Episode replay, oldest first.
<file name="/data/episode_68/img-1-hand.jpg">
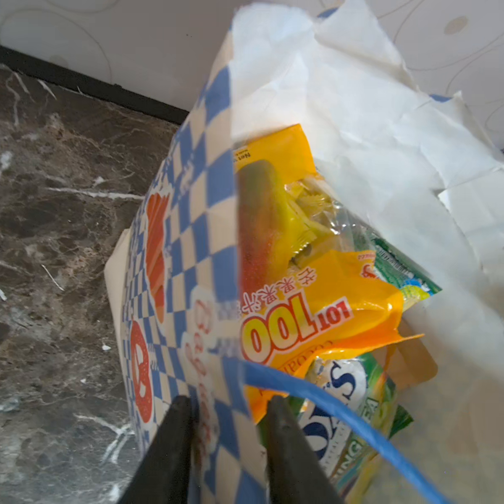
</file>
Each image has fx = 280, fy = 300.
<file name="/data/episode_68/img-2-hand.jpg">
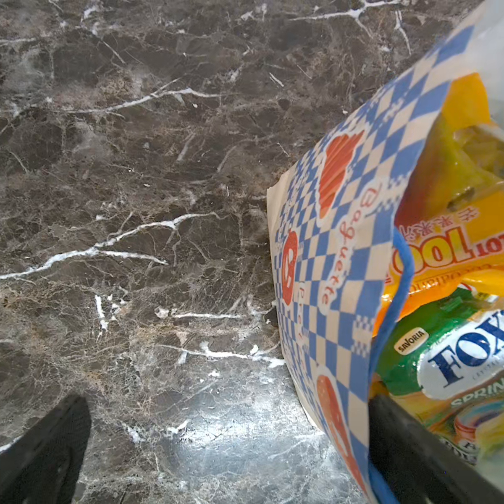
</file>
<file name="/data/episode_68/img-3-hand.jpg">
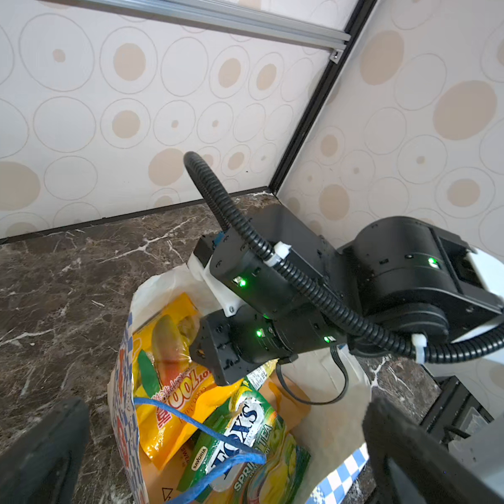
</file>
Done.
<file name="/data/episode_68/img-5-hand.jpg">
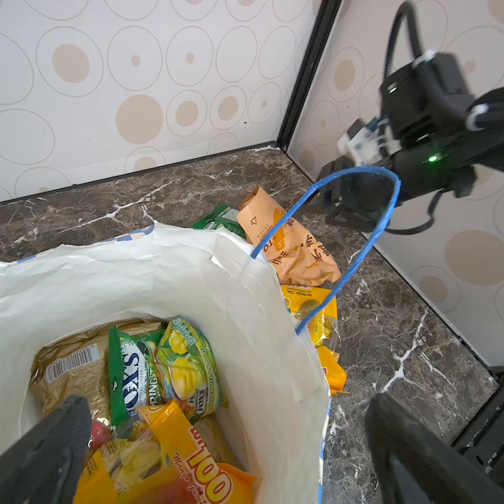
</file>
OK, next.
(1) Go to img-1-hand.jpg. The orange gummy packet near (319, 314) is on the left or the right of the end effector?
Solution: Right.
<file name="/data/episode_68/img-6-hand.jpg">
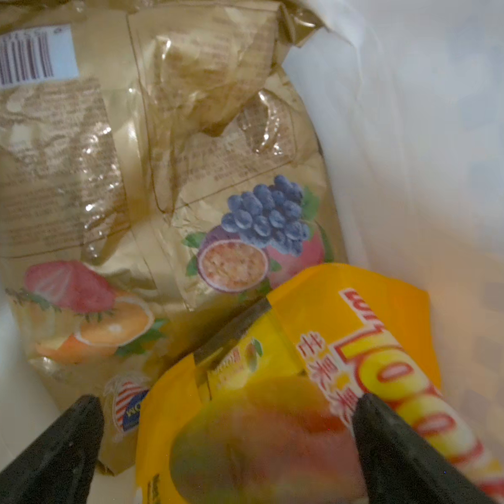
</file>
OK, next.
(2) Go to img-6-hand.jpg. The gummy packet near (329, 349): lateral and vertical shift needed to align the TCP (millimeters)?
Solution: Right 40 mm, up 9 mm.
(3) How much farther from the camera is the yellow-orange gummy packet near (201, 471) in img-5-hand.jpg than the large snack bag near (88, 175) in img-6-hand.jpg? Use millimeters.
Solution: 166 mm.
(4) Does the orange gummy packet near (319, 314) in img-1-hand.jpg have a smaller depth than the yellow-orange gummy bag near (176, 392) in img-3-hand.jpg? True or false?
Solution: True.
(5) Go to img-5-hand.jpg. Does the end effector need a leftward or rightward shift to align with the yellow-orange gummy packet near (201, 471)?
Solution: Left.
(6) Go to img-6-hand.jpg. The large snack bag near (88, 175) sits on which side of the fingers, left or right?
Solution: Left.
